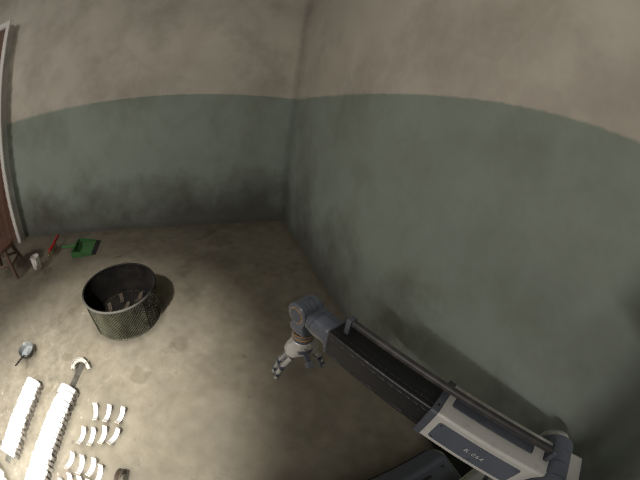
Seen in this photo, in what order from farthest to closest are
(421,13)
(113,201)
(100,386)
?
(113,201), (100,386), (421,13)

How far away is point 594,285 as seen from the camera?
0.313 metres

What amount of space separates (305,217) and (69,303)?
66.09 inches

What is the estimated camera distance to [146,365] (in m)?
0.860

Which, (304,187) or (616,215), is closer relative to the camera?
(616,215)

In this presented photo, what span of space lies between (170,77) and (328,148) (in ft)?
4.488

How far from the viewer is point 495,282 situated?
561 millimetres

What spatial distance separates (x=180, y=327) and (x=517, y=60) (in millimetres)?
1600

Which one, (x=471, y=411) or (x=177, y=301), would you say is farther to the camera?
(x=177, y=301)

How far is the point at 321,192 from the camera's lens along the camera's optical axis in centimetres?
156.6

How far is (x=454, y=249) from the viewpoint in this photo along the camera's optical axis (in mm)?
692

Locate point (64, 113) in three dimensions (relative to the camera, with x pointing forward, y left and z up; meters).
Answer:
(1.204, 2.037, 1.008)

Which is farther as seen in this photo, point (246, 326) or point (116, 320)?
point (246, 326)

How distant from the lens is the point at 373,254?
1.092 m

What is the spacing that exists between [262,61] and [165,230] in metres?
1.582

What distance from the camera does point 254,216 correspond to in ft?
7.534

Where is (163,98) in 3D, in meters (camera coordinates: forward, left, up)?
(1.547, 1.186, 1.073)

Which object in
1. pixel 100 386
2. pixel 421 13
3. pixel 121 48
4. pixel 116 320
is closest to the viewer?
pixel 421 13

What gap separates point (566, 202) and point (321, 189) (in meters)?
1.312

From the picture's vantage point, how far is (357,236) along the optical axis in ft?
3.960

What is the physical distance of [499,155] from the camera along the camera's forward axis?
52.2 cm

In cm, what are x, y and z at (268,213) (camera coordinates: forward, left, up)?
(233.4, 46.4, 23.9)

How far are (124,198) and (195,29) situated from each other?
1469 millimetres
